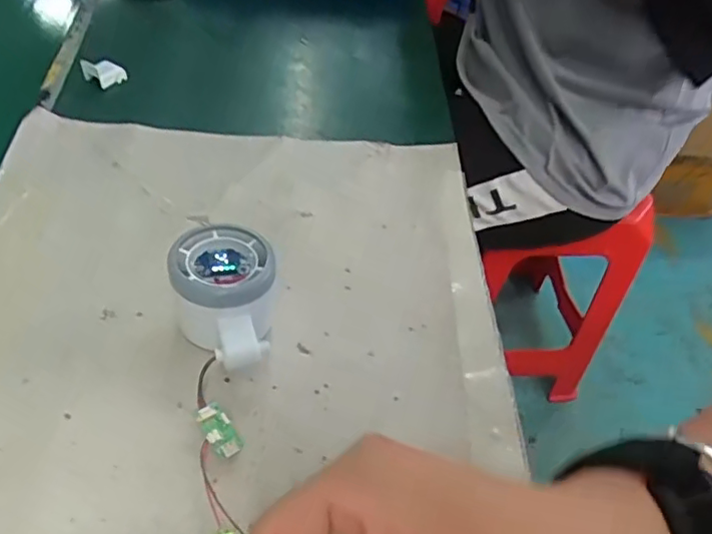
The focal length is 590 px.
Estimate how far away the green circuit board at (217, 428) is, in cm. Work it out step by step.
Edge pixels: (203, 406), (231, 457)
Physical span ~ 3.1 cm
Span in the image = sqrt((231 - 203)**2 + (457 - 406)**2) = 58 px
Depth = focal length * physical span / span in the image = 590 * 3.1 / 58 = 31.5 cm
